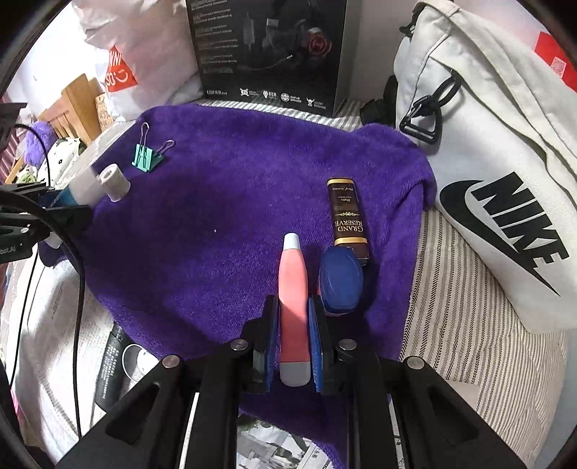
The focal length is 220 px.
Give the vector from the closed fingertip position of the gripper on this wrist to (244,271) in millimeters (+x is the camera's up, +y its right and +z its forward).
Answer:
(19, -34, 17)

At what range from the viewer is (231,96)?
264 mm

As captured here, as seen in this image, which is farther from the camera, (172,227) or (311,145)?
(311,145)

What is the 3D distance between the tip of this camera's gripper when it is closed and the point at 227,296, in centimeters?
4.5

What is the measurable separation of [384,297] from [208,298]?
0.110 meters

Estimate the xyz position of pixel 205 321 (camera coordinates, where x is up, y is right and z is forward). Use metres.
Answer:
(-0.050, -0.057, 0.129)

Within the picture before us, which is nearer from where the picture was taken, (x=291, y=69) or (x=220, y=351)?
(x=220, y=351)

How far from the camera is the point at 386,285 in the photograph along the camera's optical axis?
0.396 feet

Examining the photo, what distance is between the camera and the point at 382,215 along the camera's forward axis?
162mm

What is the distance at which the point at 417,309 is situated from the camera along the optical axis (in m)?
0.139

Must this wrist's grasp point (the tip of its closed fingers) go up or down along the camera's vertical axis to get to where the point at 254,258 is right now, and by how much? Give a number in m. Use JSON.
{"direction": "up", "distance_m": 0.028}

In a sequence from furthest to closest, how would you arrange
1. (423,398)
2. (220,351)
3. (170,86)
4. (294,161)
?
1. (170,86)
2. (294,161)
3. (220,351)
4. (423,398)

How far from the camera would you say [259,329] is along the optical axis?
0.089 m

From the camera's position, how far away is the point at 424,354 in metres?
0.122

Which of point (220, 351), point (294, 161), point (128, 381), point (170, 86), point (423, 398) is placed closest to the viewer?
point (423, 398)

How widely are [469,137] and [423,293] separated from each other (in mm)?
121

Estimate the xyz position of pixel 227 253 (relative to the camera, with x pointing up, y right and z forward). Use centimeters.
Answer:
(-0.6, -4.7, 15.2)

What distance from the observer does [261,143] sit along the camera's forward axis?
19.9 cm

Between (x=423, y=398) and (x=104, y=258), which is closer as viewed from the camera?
(x=423, y=398)

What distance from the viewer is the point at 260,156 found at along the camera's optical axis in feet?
0.649

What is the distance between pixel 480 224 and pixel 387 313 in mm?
113

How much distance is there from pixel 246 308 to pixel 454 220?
7.18 inches

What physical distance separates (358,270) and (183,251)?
0.406ft

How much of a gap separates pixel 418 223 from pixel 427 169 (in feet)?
0.163

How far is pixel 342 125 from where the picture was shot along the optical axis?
0.240m

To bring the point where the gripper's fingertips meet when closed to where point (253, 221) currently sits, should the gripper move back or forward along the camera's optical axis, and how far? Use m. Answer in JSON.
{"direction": "forward", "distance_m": 0.035}

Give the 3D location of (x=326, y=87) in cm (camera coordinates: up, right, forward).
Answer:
(18.5, 3.8, 21.0)
